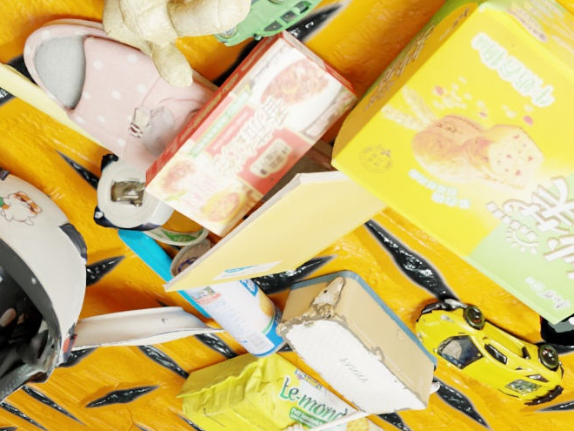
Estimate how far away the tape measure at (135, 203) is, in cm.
68.6
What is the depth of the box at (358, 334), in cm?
79.5
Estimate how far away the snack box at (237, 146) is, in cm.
57.4
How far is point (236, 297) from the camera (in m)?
0.76
